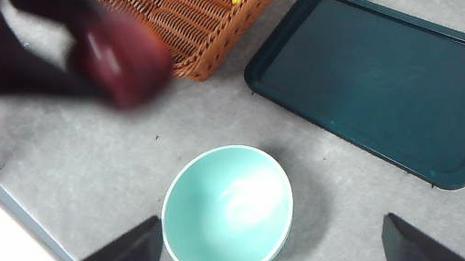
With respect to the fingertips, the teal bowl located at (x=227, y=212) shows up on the left side of the frame.
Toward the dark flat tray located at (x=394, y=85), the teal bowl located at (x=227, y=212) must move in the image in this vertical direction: up.
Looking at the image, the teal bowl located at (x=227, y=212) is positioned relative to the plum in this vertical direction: down.
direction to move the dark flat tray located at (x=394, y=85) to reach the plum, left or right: left
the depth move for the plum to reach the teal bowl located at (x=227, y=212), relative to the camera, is farther
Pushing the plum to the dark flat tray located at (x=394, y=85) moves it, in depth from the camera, farther
